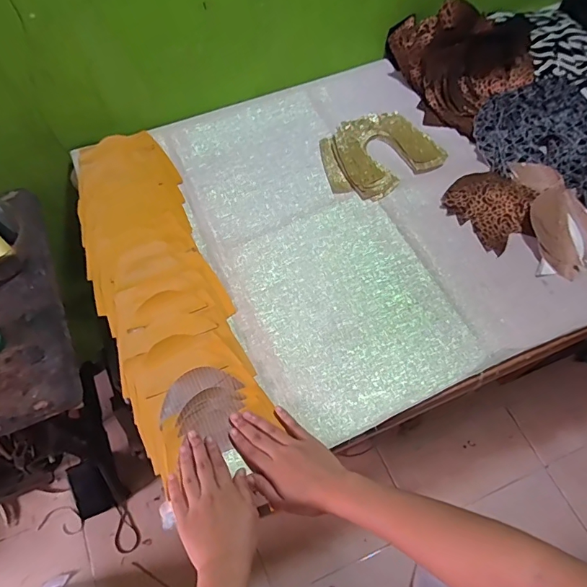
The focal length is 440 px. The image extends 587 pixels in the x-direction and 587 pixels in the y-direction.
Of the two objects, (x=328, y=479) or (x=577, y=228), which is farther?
(x=577, y=228)

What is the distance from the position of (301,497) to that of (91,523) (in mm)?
952

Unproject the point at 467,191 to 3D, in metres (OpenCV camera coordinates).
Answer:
(0.272, -0.159, 0.709)

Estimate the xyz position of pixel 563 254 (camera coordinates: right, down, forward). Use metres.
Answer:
(0.390, -0.055, 0.653)

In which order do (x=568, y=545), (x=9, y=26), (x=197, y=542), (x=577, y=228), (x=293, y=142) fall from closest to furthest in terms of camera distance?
(x=197, y=542) → (x=9, y=26) → (x=577, y=228) → (x=293, y=142) → (x=568, y=545)

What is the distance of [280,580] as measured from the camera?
1.100 meters

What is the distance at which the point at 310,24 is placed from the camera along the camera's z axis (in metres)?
0.766

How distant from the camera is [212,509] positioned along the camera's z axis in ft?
1.471

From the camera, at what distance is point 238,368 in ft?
1.879

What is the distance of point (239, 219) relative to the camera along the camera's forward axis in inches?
27.53

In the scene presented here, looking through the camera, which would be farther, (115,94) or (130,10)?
(115,94)

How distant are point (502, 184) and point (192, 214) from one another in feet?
1.603

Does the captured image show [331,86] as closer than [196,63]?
No

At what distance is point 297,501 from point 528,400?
42.23 inches

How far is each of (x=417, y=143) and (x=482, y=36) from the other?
0.671 ft

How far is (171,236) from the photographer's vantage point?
66.5 cm

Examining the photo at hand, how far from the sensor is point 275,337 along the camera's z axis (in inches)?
23.66

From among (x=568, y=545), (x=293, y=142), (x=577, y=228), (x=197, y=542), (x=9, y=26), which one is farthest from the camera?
(x=568, y=545)

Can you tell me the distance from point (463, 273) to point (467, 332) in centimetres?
9.4

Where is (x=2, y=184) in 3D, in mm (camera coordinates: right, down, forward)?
(-490, -182, 741)

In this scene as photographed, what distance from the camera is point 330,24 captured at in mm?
789

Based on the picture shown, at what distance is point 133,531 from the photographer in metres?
1.133

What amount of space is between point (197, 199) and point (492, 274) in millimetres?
463
